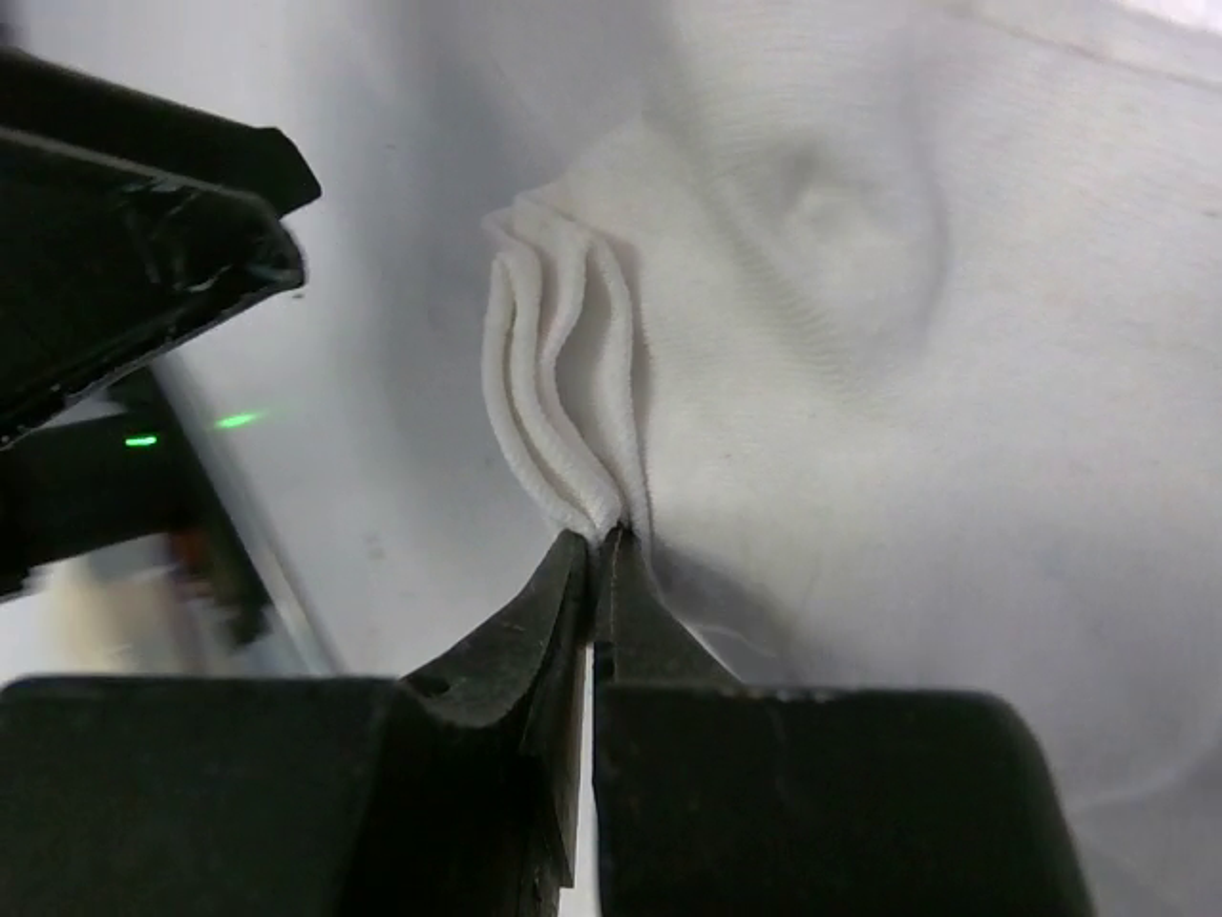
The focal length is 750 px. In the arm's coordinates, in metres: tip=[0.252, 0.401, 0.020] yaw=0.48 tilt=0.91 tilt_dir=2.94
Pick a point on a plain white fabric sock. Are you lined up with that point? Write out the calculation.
Plain white fabric sock: at (875, 300)
Where the gripper would land if lowered straight down: (631, 534)
Gap right in the picture ≈ 0.049 m
Gap up in the picture ≈ 0.052 m
Picture right, in the arm's axes = (cos(yaw), sin(yaw)) = (cos(0.48), sin(0.48)) = (0.887, 0.462)
Picture up, in the arm's axes = (-sin(yaw), cos(yaw)) = (-0.462, 0.887)
Move = gap right × picture right + gap up × picture up = 0.049 × (0.887, 0.462) + 0.052 × (-0.462, 0.887) = (0.019, 0.069) m
New position = tip + move = (0.252, 0.401) + (0.019, 0.069) = (0.271, 0.470) m
Distance to move = √(0.019² + 0.069²) = 0.072 m
Lined up (within 0.02 m)? 0.072 ≥ 0.02, so no
